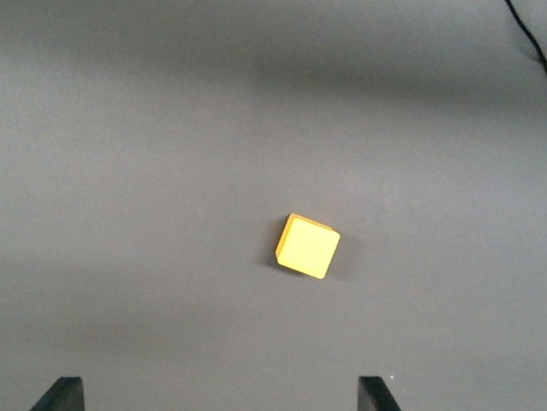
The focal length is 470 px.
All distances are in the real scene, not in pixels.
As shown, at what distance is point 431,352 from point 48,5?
571mm

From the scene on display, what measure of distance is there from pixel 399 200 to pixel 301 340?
0.631 ft

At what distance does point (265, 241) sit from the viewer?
52.1 cm

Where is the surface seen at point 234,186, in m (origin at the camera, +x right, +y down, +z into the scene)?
(-0.043, -0.020, 0.514)

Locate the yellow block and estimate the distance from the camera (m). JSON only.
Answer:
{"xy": [307, 248], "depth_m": 0.472}

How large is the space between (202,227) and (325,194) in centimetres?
14.1

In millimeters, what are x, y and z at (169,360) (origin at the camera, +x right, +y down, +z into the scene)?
(-120, 180, 526)

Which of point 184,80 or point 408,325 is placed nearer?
point 184,80

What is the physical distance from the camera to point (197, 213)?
51.4cm

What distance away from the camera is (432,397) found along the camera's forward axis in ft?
1.796

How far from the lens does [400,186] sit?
0.526m

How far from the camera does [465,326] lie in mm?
543

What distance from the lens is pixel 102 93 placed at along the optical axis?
0.498 m

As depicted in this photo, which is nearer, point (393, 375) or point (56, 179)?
point (56, 179)

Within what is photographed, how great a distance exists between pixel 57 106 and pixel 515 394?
61.6 cm

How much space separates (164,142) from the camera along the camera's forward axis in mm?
506

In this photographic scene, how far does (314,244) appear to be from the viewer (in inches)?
18.58
